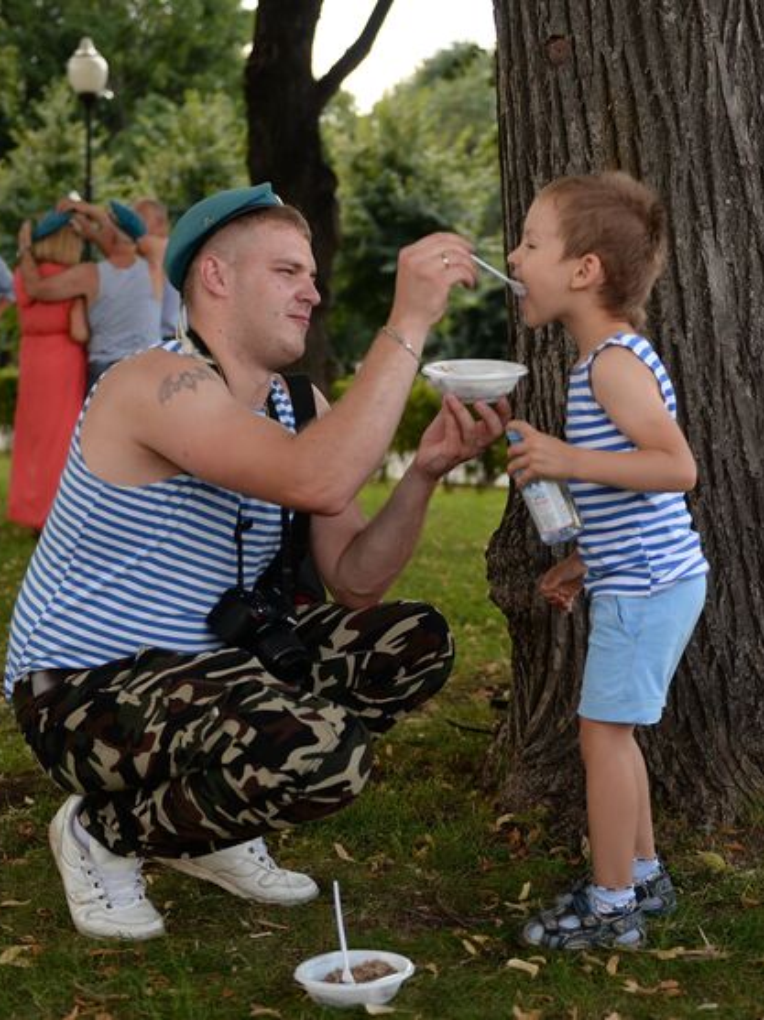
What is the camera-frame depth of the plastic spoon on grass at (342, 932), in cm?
299.4
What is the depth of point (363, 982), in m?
2.973
